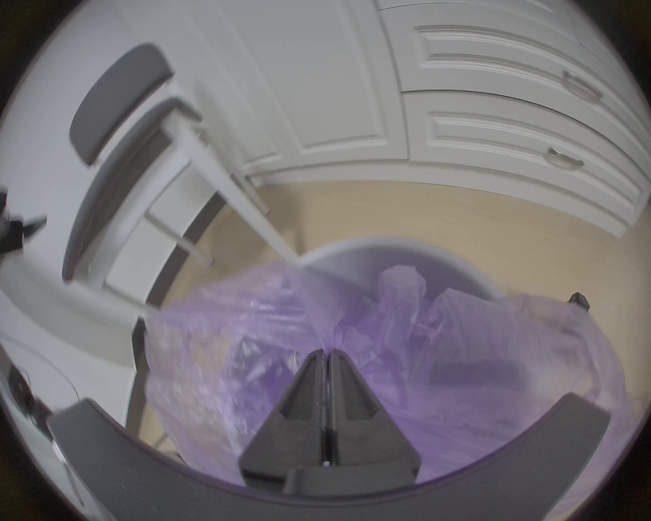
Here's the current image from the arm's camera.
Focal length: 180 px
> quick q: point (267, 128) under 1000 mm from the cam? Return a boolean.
true
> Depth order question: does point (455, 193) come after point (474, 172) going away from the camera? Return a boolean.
true
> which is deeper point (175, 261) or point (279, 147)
point (175, 261)
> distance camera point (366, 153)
around 452 mm
